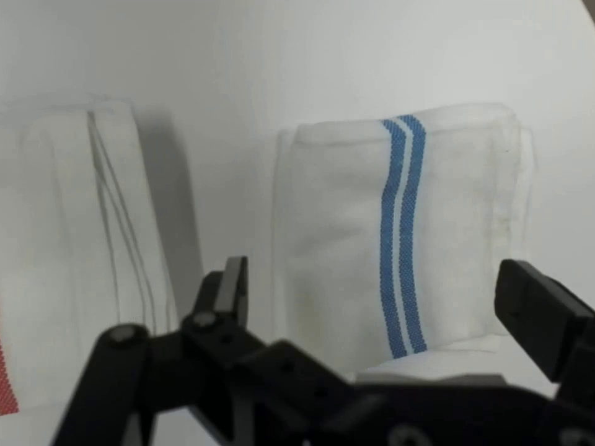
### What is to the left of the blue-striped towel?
Another folded white towel, with a bit of red at its edge, is to its left.

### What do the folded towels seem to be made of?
They seem to be made of woven cloth.

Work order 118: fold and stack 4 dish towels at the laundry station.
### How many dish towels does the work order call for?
4 dish towels

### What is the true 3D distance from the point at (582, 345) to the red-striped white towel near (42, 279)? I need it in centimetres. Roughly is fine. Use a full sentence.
A straight line from the point at (582, 345) to the red-striped white towel near (42, 279) would be 21 cm long.

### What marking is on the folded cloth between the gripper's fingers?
It has two parallel blue stripes running down it.

